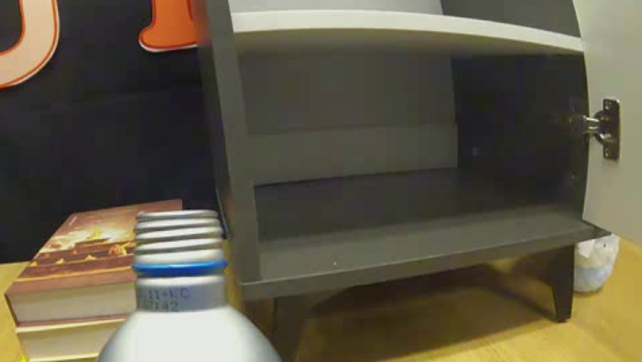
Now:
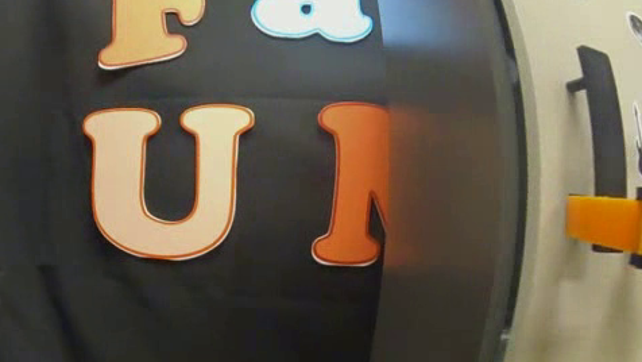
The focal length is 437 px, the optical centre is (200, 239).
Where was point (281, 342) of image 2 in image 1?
[131, 147]
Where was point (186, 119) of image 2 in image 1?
out of view
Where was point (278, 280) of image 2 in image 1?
[112, 78]
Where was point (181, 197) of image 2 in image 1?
[10, 29]
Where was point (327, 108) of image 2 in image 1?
out of view
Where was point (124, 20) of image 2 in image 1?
out of view
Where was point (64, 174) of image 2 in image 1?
out of view
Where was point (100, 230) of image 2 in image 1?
out of view
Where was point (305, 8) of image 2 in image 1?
out of view
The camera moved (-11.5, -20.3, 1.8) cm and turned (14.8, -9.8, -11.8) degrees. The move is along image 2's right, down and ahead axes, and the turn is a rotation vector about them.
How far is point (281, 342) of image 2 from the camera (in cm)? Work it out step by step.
Match in image 1: (131, 147)
Lens distortion: too large to triangulate
Estimated depth ≈ 75.6 cm
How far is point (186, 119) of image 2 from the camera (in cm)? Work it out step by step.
Match in image 1: out of view, so can't triangulate
Estimated depth ≈ 75.6 cm
